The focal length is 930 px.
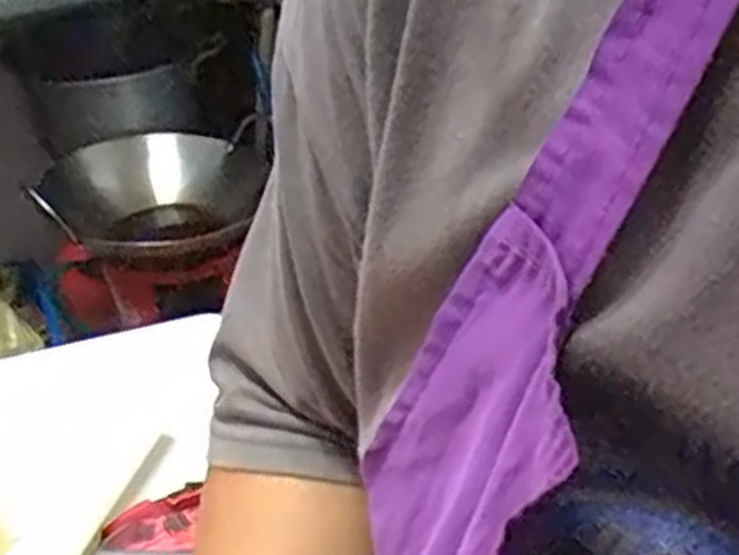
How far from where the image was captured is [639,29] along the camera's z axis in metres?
0.189

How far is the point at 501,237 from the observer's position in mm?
213

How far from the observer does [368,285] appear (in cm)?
25.8

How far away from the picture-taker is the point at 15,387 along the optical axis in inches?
29.12

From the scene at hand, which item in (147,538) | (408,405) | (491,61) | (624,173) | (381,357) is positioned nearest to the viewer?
(624,173)

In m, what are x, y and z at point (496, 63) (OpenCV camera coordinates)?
(0.027, -0.046, 0.217)

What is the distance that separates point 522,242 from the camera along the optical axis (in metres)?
0.208

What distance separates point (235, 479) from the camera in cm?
35.2

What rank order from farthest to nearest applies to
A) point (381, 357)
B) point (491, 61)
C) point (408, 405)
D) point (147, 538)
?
point (147, 538)
point (381, 357)
point (408, 405)
point (491, 61)

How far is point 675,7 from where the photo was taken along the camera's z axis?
7.20 inches

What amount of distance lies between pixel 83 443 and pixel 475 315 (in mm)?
618

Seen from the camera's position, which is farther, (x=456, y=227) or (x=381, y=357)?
(x=381, y=357)

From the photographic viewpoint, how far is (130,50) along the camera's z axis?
1.309 m

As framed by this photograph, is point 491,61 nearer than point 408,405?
Yes

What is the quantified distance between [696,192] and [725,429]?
44 mm

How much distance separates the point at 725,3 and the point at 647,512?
96mm

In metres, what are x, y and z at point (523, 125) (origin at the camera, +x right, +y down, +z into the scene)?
(0.033, -0.032, 0.212)

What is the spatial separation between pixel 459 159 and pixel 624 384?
6.9 cm

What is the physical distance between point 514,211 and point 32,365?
2.080 ft

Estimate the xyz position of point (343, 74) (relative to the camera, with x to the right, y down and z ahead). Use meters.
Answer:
(-0.008, -0.055, 0.268)

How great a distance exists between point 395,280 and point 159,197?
1.128 m

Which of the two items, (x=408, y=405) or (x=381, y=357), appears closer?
(x=408, y=405)

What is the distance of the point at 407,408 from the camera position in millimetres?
242
